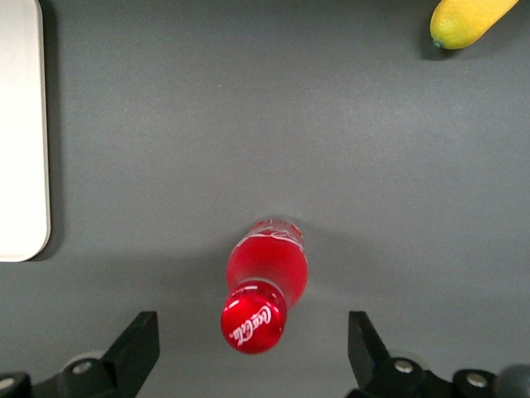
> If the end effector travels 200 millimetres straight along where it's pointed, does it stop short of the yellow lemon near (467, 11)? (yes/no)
No.
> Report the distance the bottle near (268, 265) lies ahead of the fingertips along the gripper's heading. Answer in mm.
26 millimetres.
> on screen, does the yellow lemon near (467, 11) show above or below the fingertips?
Above.
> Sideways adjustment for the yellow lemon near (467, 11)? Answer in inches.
6.4 inches to the right.
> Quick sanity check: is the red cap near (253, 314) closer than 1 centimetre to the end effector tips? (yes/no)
No.
